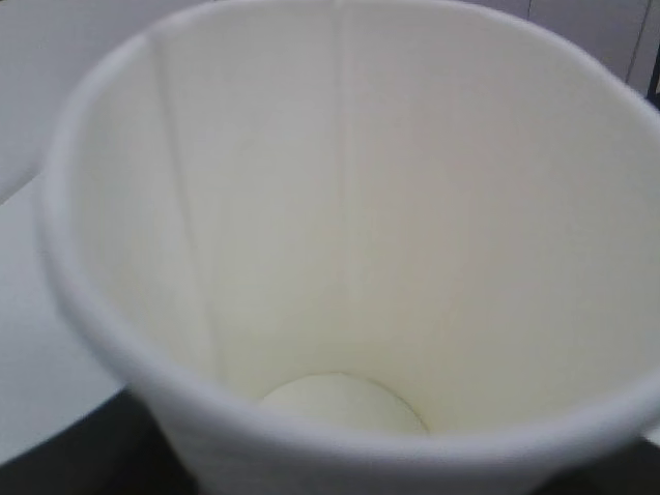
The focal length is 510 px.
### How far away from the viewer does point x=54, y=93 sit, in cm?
60.3 centimetres.

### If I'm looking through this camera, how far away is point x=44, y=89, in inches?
23.2 inches.

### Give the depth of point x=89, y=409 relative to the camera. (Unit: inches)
12.8 inches.

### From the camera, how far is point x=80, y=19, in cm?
60.6 centimetres.

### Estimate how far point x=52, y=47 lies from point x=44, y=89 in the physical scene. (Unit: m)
0.050 metres.

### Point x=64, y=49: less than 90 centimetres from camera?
Yep.

